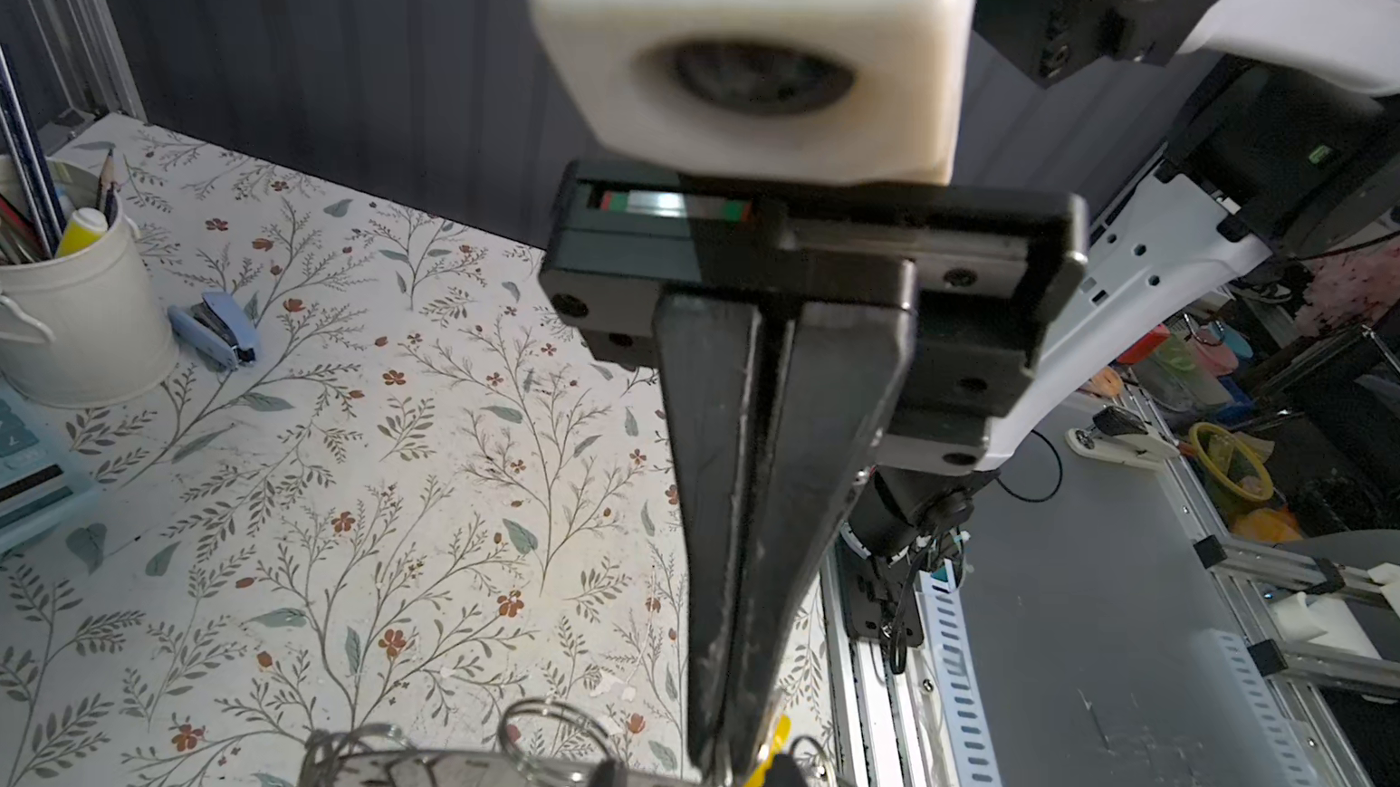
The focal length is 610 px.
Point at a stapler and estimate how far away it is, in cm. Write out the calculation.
Pixel: (212, 323)
Opposite edges: (202, 296), (230, 368)
Apparent span = √((230 - 202)² + (368 - 296)²) = 77 px
Real span ≈ 5.9 cm
Distance = focal length · real span / apparent span = 610 · 5.9 / 77 = 46.7 cm
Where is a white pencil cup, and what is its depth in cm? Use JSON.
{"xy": [67, 316], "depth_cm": 36.0}
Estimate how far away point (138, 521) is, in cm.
38.3
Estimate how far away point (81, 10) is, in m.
0.532
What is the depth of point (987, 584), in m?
0.586
